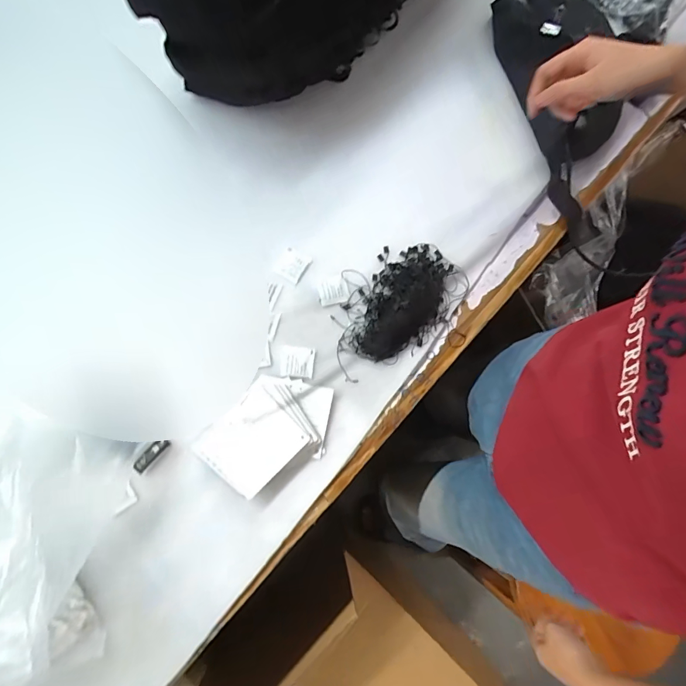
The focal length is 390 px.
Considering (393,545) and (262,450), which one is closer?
(262,450)

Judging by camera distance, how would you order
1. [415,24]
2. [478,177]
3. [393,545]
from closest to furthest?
[415,24], [478,177], [393,545]

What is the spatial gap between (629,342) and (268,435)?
379mm

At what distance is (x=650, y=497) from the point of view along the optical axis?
232 millimetres

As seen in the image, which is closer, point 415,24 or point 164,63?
point 164,63

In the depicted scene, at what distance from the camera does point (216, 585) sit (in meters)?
0.479

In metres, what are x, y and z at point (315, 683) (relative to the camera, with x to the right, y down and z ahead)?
(-0.056, 0.683, 0.781)

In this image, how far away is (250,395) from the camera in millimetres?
502

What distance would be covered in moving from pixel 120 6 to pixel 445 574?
1.415 m

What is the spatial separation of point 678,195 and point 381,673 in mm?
1220

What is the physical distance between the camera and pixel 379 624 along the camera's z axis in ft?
2.717

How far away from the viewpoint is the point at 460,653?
1.080 m

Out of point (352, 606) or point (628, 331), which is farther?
point (352, 606)

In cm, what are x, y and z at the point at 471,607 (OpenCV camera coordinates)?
(37.6, 77.3, 114.1)

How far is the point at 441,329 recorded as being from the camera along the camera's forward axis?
0.533m

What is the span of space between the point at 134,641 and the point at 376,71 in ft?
2.804

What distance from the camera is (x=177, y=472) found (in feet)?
1.631

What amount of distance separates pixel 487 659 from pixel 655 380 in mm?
1234

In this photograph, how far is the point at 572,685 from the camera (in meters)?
0.415

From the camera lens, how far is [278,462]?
0.477 meters

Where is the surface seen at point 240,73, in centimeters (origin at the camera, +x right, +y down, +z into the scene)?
(-13.6, -35.8, 51.7)

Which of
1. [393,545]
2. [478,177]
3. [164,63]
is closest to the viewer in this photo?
[164,63]

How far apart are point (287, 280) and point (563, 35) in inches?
20.70
